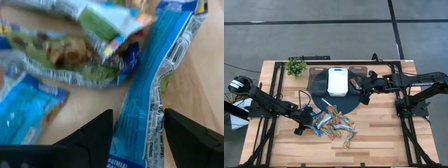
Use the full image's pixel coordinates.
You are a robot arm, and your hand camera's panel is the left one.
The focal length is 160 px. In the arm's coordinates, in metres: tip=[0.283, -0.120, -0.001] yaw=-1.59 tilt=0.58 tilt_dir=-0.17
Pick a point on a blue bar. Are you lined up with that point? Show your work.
Blue bar: pixel (138, 121)
Going straight down, the gripper lands at: (139, 116)
Error right in the picture ≈ -0.004 m
Error up in the picture ≈ -0.004 m
Picture right, in the arm's axes = (cos(yaw), sin(yaw)) = (cos(-1.59), sin(-1.59)) = (-0.019, -1.000)
Picture up, in the arm's axes = (-sin(yaw), cos(yaw)) = (1.000, -0.019)
Move = error right · picture right + error up · picture up = -0.004 · (-0.019, -1.000) + (-0.004) · (1.000, -0.019) = (-0.004, 0.004) m
Target = tip + move = (0.283, -0.120) + (-0.004, 0.004) = (0.279, -0.116) m
Length of the move = √((-0.004)² + 0.004²) = 0.006 m
Lined up (within 0.02 m)? 0.006 < 0.02, so yes
